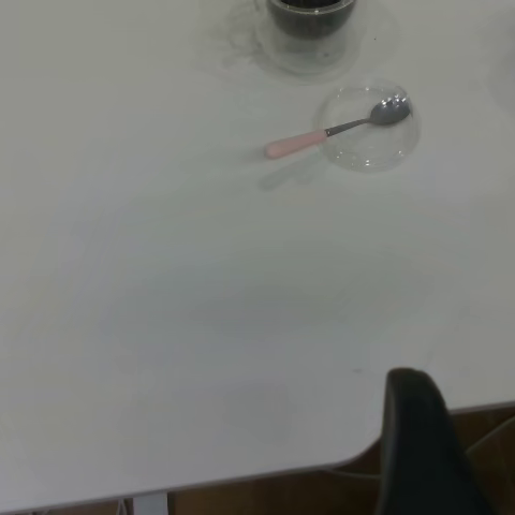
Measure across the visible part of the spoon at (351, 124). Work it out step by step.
Real span: about 13.1 cm
Edges: (267, 156), (408, 104)
Span in the image = sqrt((408 - 267)^2 + (156 - 104)^2) = 150 px
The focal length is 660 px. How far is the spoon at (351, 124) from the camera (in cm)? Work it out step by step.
Distance = focal length * real span / span in the image = 660 * 13.1 / 150 = 57.6 cm
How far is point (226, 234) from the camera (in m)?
0.521
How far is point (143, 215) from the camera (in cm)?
53.0
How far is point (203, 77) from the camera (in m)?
0.591
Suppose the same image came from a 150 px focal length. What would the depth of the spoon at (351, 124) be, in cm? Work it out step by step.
Distance = focal length * real span / span in the image = 150 * 13.1 / 150 = 13.1 cm
